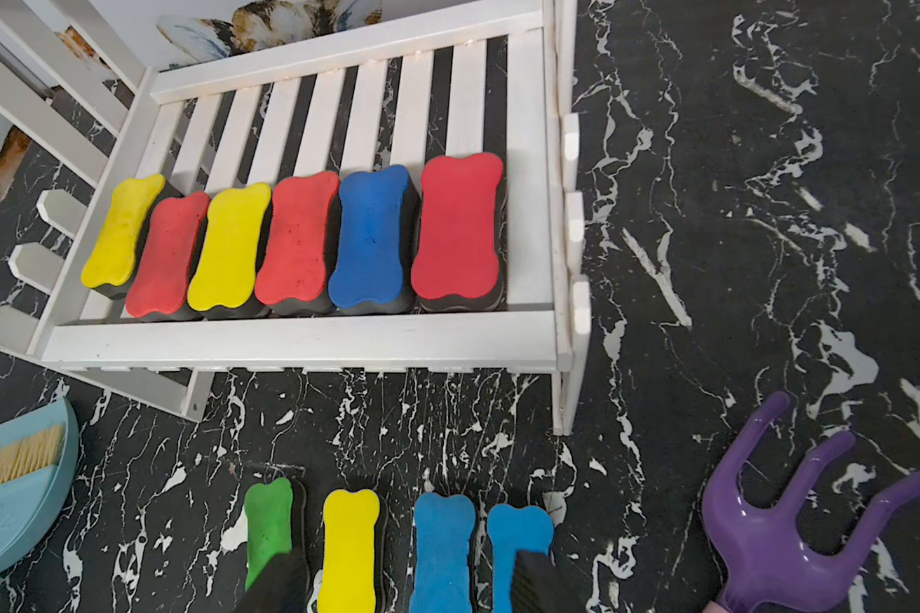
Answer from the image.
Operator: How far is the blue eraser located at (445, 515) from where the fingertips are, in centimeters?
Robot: 20.4 cm.
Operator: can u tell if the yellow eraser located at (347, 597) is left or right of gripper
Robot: Left for the yellow eraser located at (347, 597).
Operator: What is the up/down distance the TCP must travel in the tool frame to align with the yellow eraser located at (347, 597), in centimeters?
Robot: Target offset 18.6 cm down.
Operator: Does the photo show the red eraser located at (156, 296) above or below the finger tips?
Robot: The red eraser located at (156, 296) appears above the finger tips in the photo.
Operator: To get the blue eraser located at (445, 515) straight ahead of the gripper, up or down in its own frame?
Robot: In the end effector's frame, the vertical direction toward the blue eraser located at (445, 515) is down.
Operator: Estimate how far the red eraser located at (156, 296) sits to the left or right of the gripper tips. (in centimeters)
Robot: Roughly 13.3 cm to the left for the red eraser located at (156, 296).
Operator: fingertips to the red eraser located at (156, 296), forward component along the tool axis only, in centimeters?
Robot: 15.8 cm from the fingertips.
